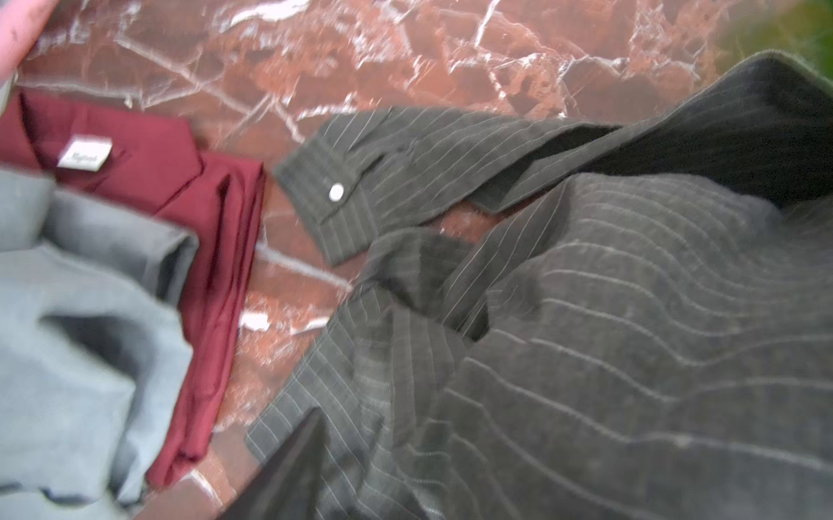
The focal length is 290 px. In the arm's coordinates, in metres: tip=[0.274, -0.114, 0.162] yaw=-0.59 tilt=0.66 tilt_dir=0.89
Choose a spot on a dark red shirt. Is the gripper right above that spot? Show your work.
Dark red shirt: pixel (149, 180)
Where the gripper would land: (399, 361)
Gap right in the image ≈ -0.198 m
Gap up in the image ≈ 0.132 m
Image right, in the arm's axes = (cos(yaw), sin(yaw)) = (cos(-0.59), sin(-0.59)) = (0.831, -0.556)
Image up, in the arm's axes = (-sin(yaw), cos(yaw)) = (0.556, 0.831)
Move = gap right × image right + gap up × image up = -0.198 × (0.831, -0.556) + 0.132 × (0.556, 0.831) = (-0.091, 0.220) m
Goal = tip + move = (0.274, -0.114) + (-0.091, 0.220) = (0.183, 0.106) m
Length of the move = √((-0.091)² + 0.220²) = 0.238 m
Lined up (within 0.02 m)? 0.238 ≥ 0.02, so no
